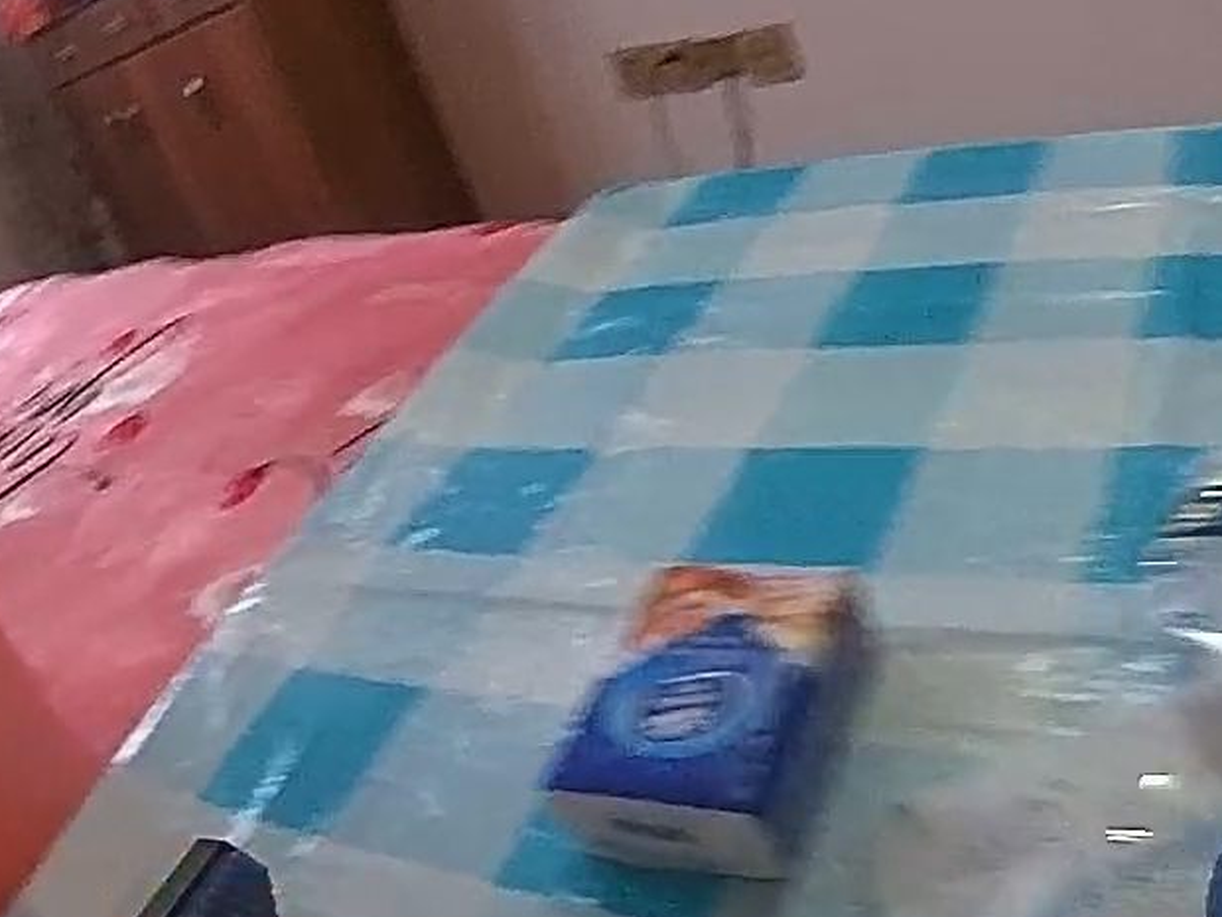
Input: will need to grip the blue carton, how wide is it
Output: ~54mm
Input: Looking at this photo, what's the depth of the blue carton?
Output: ~253mm
